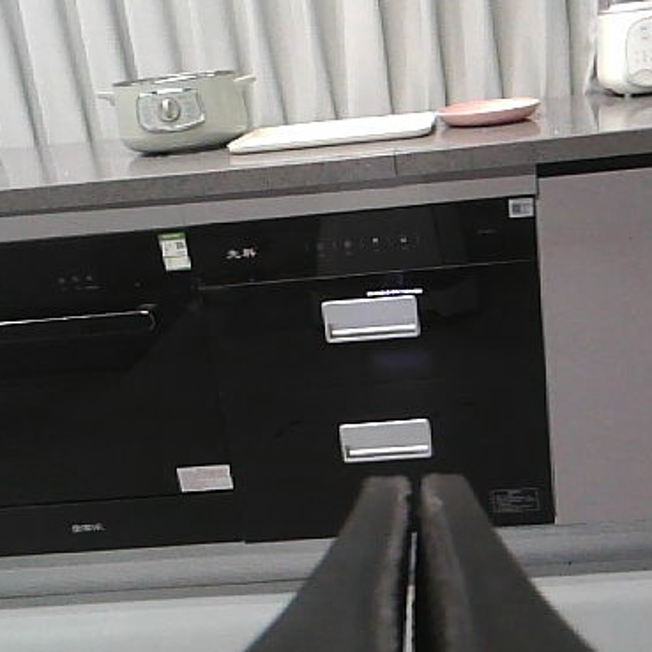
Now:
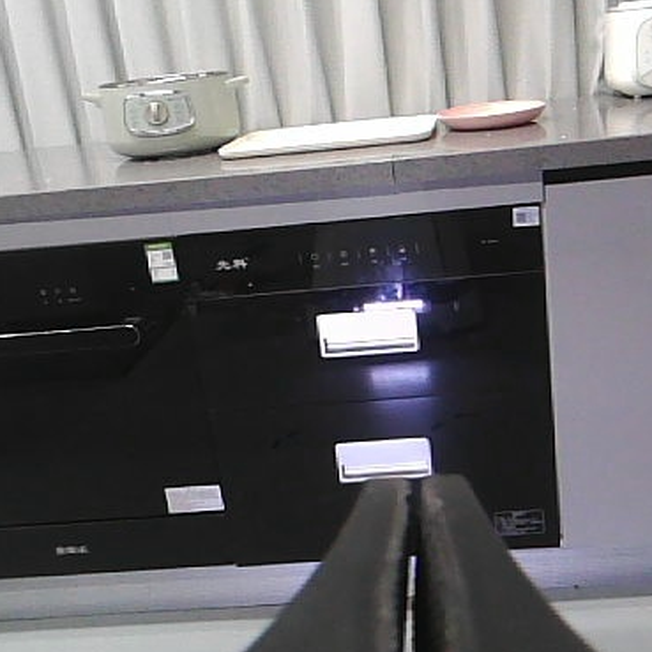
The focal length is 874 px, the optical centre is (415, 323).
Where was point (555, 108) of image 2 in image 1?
[549, 106]
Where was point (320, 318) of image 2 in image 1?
[325, 305]
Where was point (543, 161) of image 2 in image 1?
[537, 155]
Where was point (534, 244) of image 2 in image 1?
[528, 234]
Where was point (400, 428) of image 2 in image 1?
[401, 410]
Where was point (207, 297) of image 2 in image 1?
[218, 285]
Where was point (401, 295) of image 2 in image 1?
[403, 283]
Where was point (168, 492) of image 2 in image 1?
[180, 471]
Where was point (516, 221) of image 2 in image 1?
[512, 212]
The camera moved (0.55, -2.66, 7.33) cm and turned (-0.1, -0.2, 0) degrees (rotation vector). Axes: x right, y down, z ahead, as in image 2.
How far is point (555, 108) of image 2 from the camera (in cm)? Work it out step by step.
Match in image 1: (549, 106)
Lens distortion: small
With the camera's turn undone = (549, 106) rotated by (0.1, 0.2, 0) degrees = (552, 104)
Shift in y = 104 - 108 = -4 px, too small to triangulate
Depth ~ 171.6 cm
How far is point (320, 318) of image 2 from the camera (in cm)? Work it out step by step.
Match in image 1: (325, 305)
Lens distortion: small
With the camera's turn undone = (325, 305) rotated by (0.1, 0.2, 0) degrees = (328, 303)
Shift in y = 303 - 318 = -15 px
Pixels from centre = 303 - 323 = -20 px
Depth = (focal length * move down - pixels from centre * move ahead) / shift = (874 * (-2.66) - (-20) * 7.33) / (-15) = (-2324.84 - (-146.6)) / (-15) = -2178.24 / (-15) = 145.2 cm
